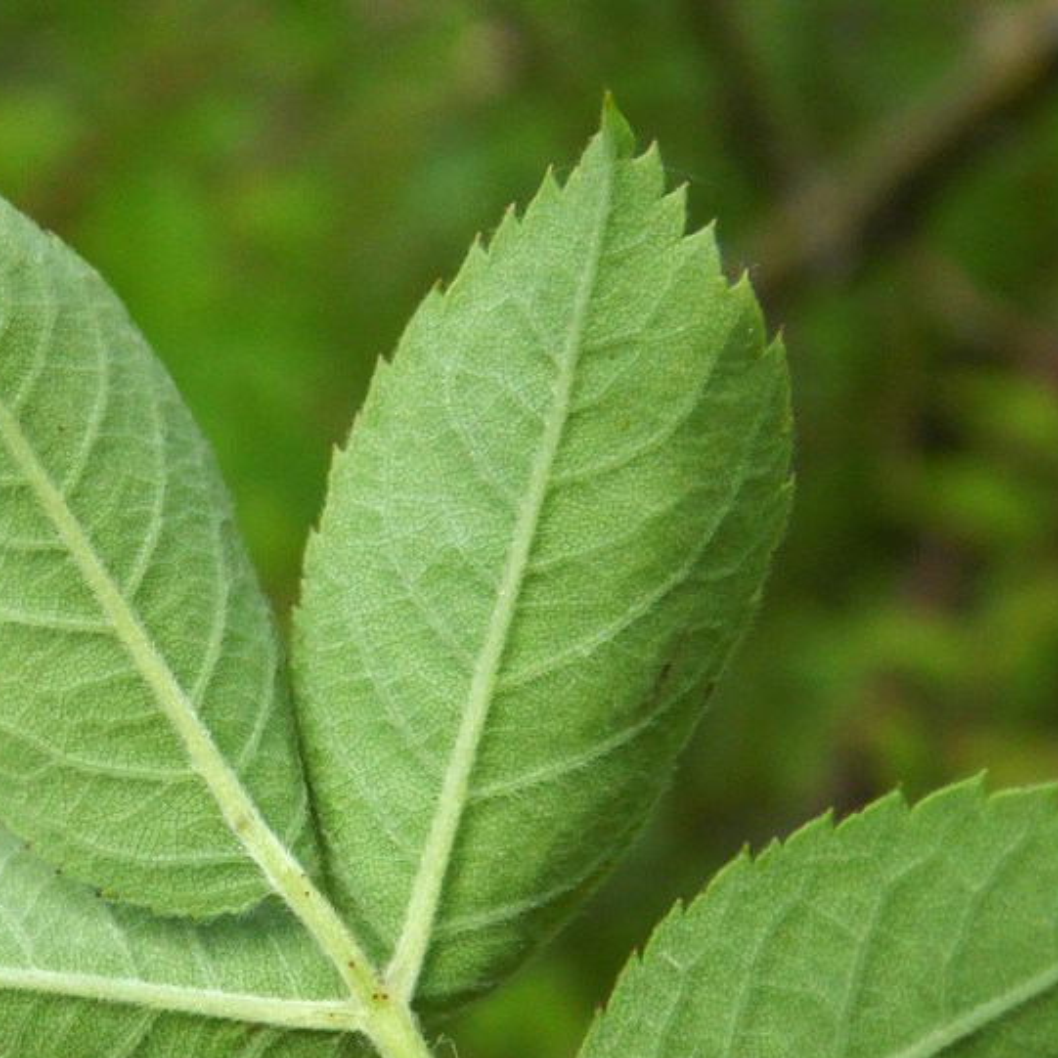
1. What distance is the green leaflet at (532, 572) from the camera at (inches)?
3.7
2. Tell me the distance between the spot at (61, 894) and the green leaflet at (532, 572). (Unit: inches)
0.8
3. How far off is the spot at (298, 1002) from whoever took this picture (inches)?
3.7
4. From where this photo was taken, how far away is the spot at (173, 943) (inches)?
3.8
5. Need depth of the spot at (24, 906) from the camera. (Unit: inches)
3.8
